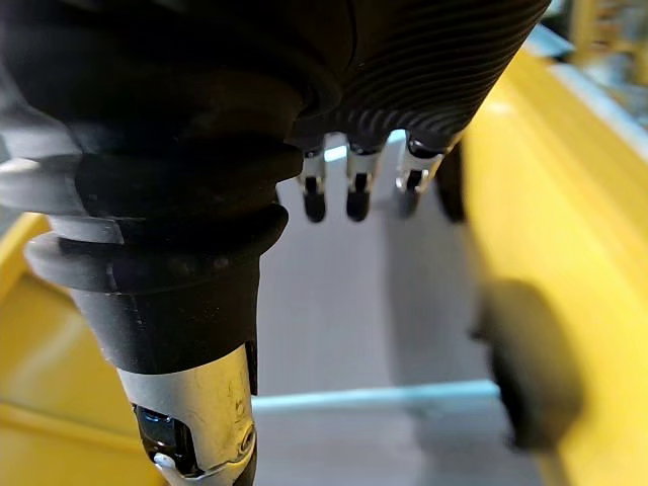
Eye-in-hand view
> What's the length of the vector from the spot at (299, 98) to the spot at (596, 442)?
A) 2.6 inches B) 8.5 inches C) 4.7 inches D) 1.4 inches
B
> How far into the scene is the spot at (99, 270), counting from the camera?
A) 2.2 inches B) 4.6 inches
A
> Can you estimate how far the spot at (326, 119) is from the spot at (456, 111)?
A) 2.7 inches B) 1.6 inches C) 0.6 inches D) 0.9 inches
B
> What distance separates the spot at (299, 98) from the camera?
A) 0.5 inches B) 2.5 inches C) 0.9 inches D) 1.5 inches
B
> how far between the spot at (408, 106) and the spot at (99, 270)
A) 1.8 inches B) 3.5 inches
B
> Give me the range from the camera to the spot at (408, 106).
A) 7.9 inches B) 3.6 inches
B
> the depth at the spot at (326, 119)?
A) 0.4 inches B) 0.9 inches C) 1.9 inches D) 4.1 inches
D
